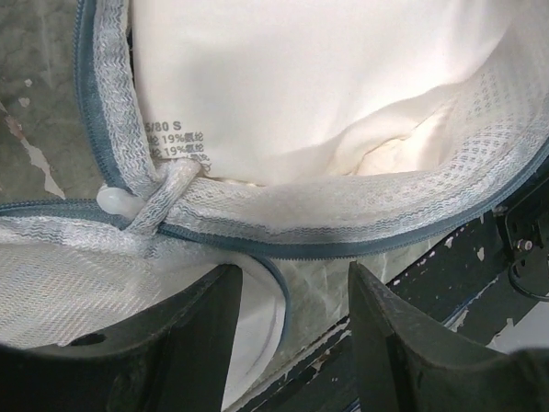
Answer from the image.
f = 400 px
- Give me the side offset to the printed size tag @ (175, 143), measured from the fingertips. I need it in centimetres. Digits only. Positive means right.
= -3.4
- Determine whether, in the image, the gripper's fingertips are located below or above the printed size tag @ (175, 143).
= below
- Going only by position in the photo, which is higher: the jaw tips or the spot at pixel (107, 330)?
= the jaw tips
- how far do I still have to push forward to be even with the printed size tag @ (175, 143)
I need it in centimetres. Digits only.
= 1.2
